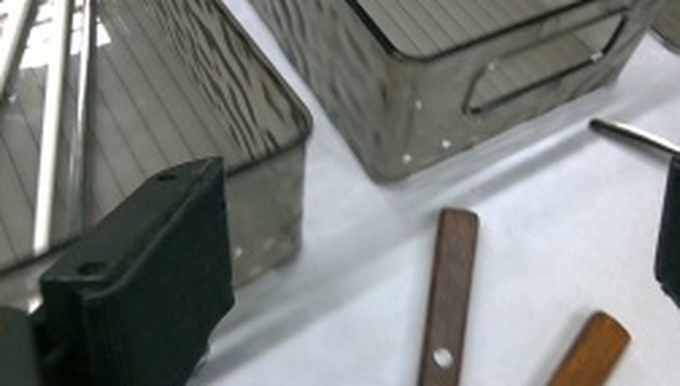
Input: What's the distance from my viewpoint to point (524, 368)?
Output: Roughly 0.211 metres from the viewpoint.
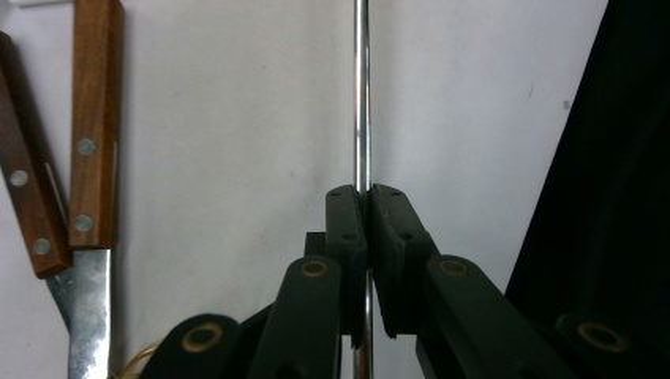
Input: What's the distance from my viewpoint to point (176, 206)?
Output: Roughly 0.130 metres from the viewpoint.
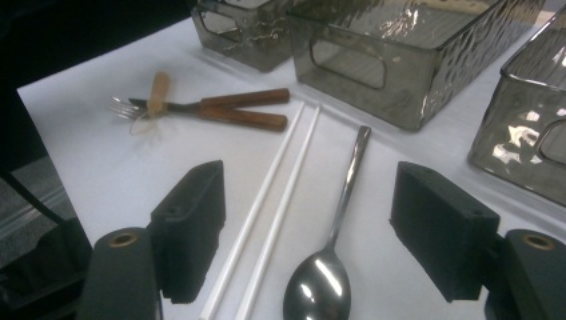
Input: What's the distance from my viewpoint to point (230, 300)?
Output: Roughly 0.175 metres from the viewpoint.
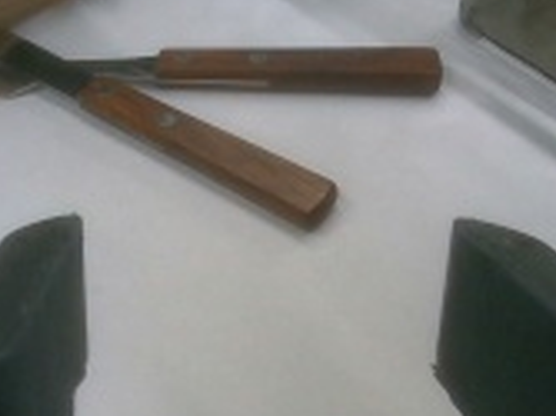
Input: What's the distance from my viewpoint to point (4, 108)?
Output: Roughly 0.257 metres from the viewpoint.
